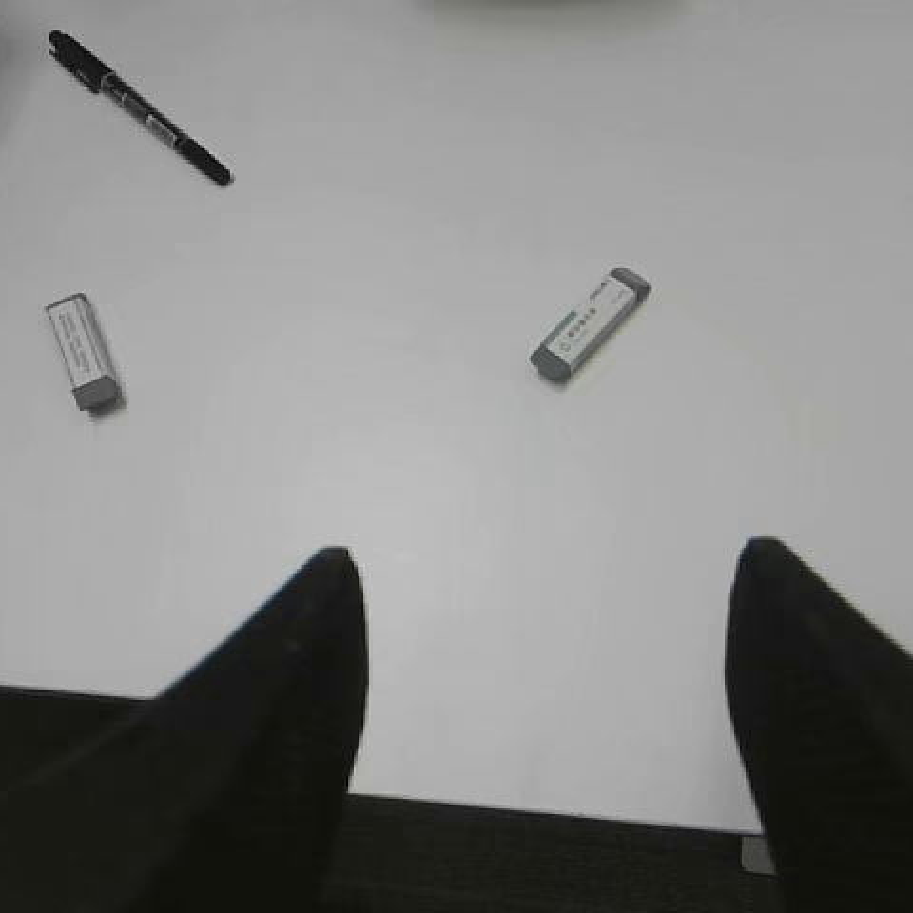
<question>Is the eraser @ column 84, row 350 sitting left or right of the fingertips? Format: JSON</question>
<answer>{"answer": "left"}</answer>
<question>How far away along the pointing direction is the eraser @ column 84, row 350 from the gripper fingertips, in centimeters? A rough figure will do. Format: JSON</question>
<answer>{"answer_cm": 27}</answer>
